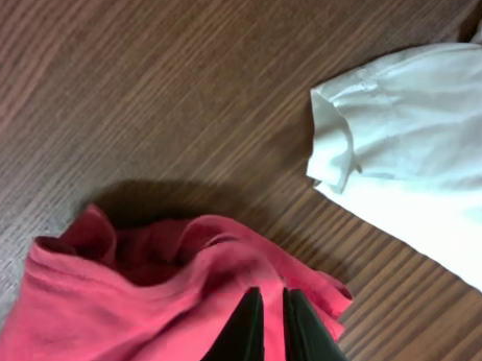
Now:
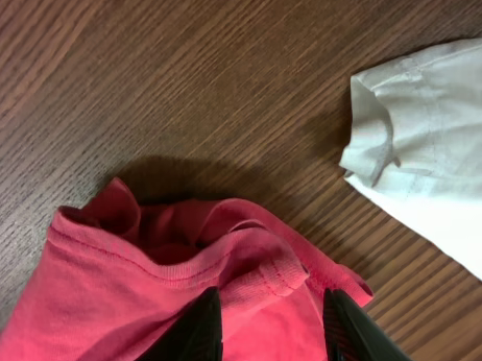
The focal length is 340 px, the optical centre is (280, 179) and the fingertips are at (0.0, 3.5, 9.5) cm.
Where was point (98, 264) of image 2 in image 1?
[77, 291]
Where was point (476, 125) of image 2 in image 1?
[432, 127]
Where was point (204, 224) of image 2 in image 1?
[180, 242]
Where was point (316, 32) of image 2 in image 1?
[273, 51]
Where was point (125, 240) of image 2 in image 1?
[102, 265]
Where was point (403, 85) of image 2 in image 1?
[359, 94]
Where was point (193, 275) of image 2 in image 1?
[172, 294]
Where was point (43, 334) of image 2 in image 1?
out of view
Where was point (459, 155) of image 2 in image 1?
[419, 157]
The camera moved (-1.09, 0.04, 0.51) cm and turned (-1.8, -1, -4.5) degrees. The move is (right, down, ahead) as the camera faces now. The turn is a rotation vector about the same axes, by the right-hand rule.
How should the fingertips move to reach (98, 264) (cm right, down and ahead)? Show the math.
Match in image 1: (77, 291)
Lens distortion: small
With the camera's turn undone = (77, 291) rotated by (1.8, 1, 4.5) degrees = (79, 263)
Parallax in x = 79 − 98 = -19 px
Pixels from centre = 79 − 280 = -201 px
Depth = (focal length × move right − pixels from centre × move ahead) / parallax = (340 × (-1.09) − (-201) × 0.51) / (-19) = (-370.6 − (-102.51)) / (-19) = -268.09 / (-19) = 14.1 cm
Right of the camera = (x − centre x) × depth / focal length = (98 − 280) × 14.1 / 340 = -7.5 cm
Down from the camera = (y − centre y) × depth / focal length = (264 − 179) × 14.1 / 340 = 3.5 cm
Offset = (right, down, depth) − fingertips = (-7.5, 3.5, 14.1) − (0.0, 3.5, 9.5) = (-7.5, 0.0, 4.6) cm
Between the fingers? no
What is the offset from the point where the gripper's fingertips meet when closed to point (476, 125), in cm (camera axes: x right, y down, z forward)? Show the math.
Match in image 1: (432, 127)
Lens distortion: small
With the camera's turn undone = (432, 127) rotated by (1.8, 1, 4.5) degrees = (444, 128)
Parallax in x = 444 − 476 = -32 px
Pixels from centre = 444 − 280 = 164 px
Depth = (focal length × move right − pixels from centre × move ahead) / parallax = (340 × (-1.09) − 164 × 0.51) / (-32) = (-370.6 − 83.64) / (-32) = -454.24 / (-32) = 14.2 cm
Right of the camera = (x − centre x) × depth / focal length = (476 − 280) × 14.2 / 340 = 8.2 cm
Down from the camera = (y − centre y) × depth / focal length = (125 − 179) × 14.2 / 340 = -2.3 cm
Offset = (right, down, depth) − fingertips = (8.2, -2.3, 14.2) − (0.0, 3.5, 9.5) = (8.2, -5.8, 4.7) cm
Between the fingers? no
